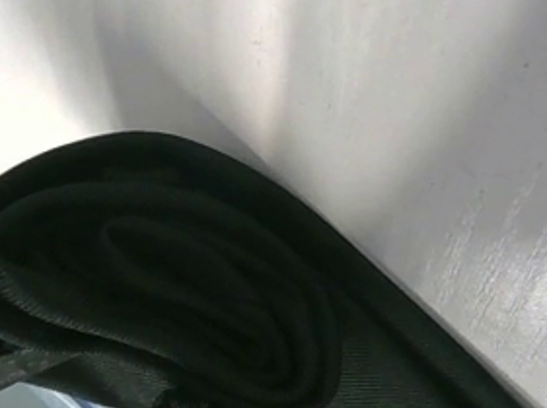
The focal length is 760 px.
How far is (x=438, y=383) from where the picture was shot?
0.14 metres

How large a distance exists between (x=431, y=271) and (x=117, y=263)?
5.8 cm

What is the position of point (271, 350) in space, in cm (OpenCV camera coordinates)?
(0.0, 2.9, 14.1)

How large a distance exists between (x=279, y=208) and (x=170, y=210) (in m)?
0.02

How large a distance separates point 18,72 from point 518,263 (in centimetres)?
14.3

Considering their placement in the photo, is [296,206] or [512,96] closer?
[512,96]

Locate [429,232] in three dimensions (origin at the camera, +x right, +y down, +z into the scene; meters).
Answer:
(0.025, 0.005, 0.124)

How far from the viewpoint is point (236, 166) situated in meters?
0.14

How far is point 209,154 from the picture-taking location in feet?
0.48

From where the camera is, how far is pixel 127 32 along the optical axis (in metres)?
0.15

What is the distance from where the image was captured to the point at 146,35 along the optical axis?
0.482 feet

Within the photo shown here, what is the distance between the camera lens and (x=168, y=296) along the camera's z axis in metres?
0.14

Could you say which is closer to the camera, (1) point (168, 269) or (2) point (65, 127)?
(1) point (168, 269)

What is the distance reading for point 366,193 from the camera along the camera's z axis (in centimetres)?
12.9

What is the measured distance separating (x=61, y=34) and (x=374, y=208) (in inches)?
3.41

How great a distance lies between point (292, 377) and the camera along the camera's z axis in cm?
14.0

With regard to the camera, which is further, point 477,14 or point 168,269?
point 168,269

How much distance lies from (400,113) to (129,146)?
0.06 m

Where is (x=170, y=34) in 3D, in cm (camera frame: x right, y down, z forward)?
(-2.0, -3.1, 14.1)

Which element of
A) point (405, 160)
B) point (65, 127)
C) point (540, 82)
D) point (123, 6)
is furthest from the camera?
point (65, 127)

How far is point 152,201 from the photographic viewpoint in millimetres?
140

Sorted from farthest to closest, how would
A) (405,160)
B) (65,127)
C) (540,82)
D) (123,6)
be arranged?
(65,127) → (123,6) → (405,160) → (540,82)

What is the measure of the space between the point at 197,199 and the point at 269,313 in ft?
0.09
